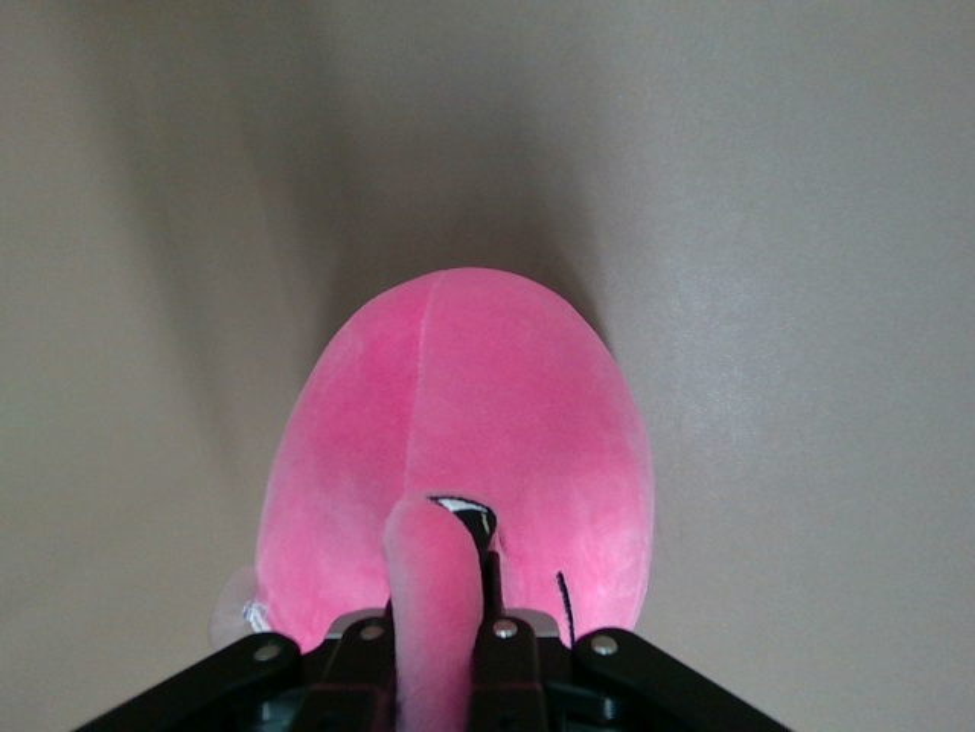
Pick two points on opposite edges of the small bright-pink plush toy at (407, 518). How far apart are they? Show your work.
Actual span ≈ 14.5 cm
Endpoints: (261, 606), (627, 389)
Span in pixels = sqrt((627 - 261)^2 + (606 - 389)^2) = 425 px
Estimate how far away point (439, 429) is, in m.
0.174
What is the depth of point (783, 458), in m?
0.276
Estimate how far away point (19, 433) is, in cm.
35.5
